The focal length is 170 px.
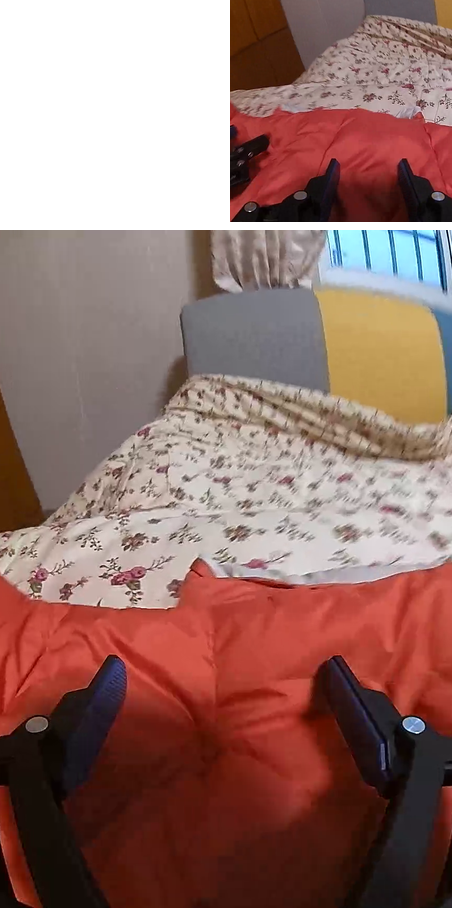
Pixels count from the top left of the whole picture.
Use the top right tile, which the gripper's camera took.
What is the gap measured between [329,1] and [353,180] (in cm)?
145.4

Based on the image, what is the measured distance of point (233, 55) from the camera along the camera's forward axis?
1117 mm

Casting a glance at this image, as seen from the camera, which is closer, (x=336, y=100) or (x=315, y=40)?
(x=336, y=100)

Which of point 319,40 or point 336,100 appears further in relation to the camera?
point 319,40

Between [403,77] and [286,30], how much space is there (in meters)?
1.482

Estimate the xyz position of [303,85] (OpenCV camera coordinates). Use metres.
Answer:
(-0.105, -0.071, 0.473)

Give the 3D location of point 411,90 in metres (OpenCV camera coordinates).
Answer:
(0.132, -0.041, 0.307)

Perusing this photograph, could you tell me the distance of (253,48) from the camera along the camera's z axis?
4.163ft

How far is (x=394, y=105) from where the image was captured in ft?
0.930

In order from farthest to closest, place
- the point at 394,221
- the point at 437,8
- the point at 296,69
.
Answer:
1. the point at 296,69
2. the point at 437,8
3. the point at 394,221

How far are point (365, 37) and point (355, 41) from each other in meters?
0.100

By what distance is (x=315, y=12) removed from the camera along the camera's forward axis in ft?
4.389

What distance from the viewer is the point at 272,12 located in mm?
1354

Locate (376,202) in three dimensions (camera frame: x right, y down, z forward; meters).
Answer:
(0.022, 0.061, 0.102)

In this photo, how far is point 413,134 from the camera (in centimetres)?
14.7

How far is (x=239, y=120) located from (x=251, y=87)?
1.213m

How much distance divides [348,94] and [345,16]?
44.97 inches

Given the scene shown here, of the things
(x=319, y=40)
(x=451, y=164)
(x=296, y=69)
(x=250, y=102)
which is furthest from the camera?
(x=296, y=69)

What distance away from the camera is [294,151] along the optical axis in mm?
154

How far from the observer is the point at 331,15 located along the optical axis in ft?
4.232

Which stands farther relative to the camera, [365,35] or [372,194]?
[365,35]

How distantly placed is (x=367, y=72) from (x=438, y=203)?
0.517 metres

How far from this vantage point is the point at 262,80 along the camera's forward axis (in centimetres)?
139.2
